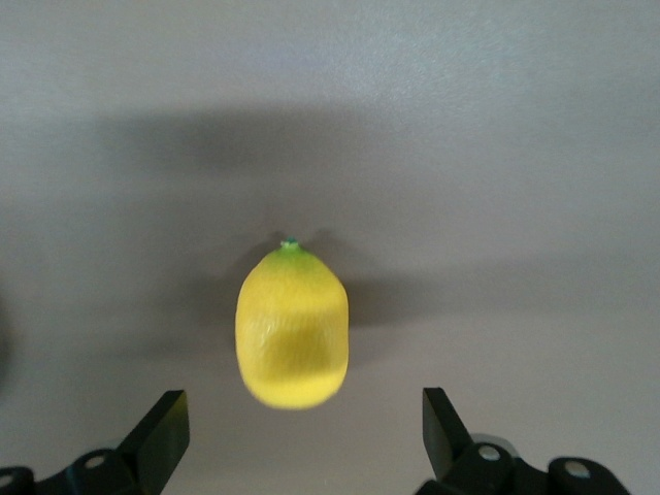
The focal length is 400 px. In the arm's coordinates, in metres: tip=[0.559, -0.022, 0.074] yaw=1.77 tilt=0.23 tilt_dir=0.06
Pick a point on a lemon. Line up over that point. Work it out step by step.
Lemon: at (291, 330)
Where the gripper would land: (312, 339)
Error right in the image: about -0.011 m
Error up in the image: about 0.005 m
Image right, in the arm's axes = (cos(yaw), sin(yaw)) = (cos(1.77), sin(1.77)) = (-0.198, 0.980)
Image up, in the arm's axes = (-sin(yaw), cos(yaw)) = (-0.980, -0.198)
Move = error right * image right + error up * image up = -0.011 * (-0.198, 0.980) + 0.005 * (-0.980, -0.198) = (-0.003, -0.012) m
New position = tip + move = (0.559, -0.022) + (-0.003, -0.012) = (0.556, -0.034) m
Distance to move = sqrt((-0.003)^2 + (-0.012)^2) = 0.012 m
Lined up already (within 0.02 m)? 0.012 < 0.02, so yes
